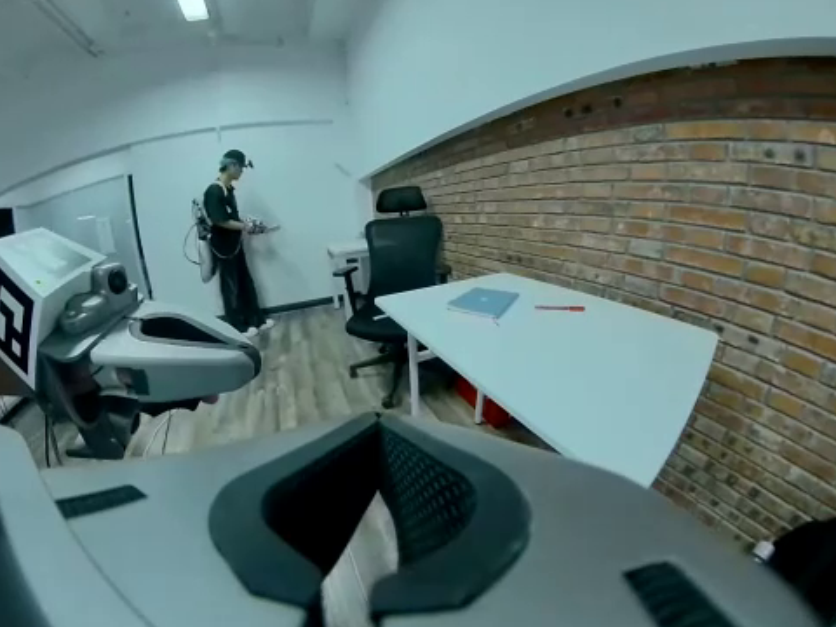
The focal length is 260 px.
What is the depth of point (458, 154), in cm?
140.1
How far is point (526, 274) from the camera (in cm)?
110.1
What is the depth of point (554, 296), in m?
0.737
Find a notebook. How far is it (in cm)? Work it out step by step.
Pixel: (483, 302)
Endpoints: (456, 299), (509, 306)
Span in the image = √((509 - 456)² + (306 - 299)²) = 53 px
True span ≈ 15.6 cm
Depth = focal length × true span / span in the image = 260 × 15.6 / 53 = 76.5 cm
